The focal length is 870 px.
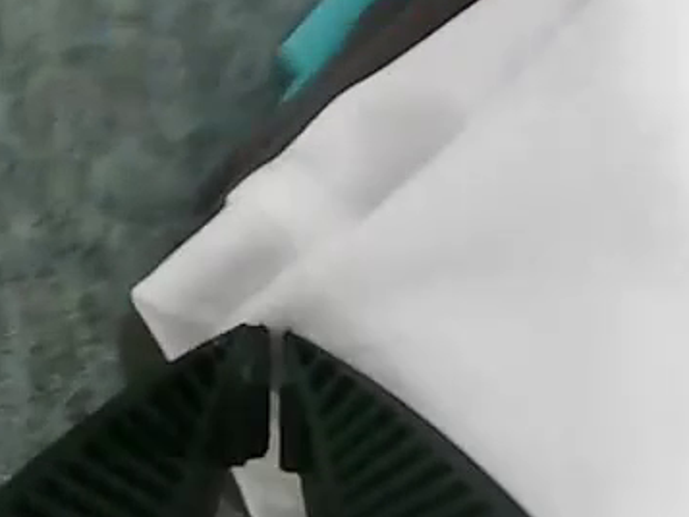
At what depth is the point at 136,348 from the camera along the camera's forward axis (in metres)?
0.159

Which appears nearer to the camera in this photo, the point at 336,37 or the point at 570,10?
the point at 570,10

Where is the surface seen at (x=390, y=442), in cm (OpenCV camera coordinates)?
(0.6, 2.3, 10.8)

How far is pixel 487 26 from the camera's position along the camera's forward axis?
0.128 meters

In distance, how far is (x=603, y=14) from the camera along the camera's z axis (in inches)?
5.04

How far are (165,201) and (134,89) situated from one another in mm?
21

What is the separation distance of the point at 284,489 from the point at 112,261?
5.7 cm

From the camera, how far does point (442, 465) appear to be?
104 mm

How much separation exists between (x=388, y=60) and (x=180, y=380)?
55mm

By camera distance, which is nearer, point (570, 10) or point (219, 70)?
point (570, 10)

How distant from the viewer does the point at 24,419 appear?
158mm

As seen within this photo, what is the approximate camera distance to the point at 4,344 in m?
0.156

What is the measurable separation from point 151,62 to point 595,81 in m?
0.078

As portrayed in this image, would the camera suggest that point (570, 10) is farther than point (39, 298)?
No

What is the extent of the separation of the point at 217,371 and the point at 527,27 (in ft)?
0.222

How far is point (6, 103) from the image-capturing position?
15.0 centimetres

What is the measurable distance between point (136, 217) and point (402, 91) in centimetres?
6.0

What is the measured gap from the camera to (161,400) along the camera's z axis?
0.113m

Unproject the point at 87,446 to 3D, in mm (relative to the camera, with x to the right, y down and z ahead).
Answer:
(-30, 22, 102)

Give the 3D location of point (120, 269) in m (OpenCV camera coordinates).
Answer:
(-0.041, 0.002, 0.159)

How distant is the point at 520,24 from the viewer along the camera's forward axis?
0.422 feet
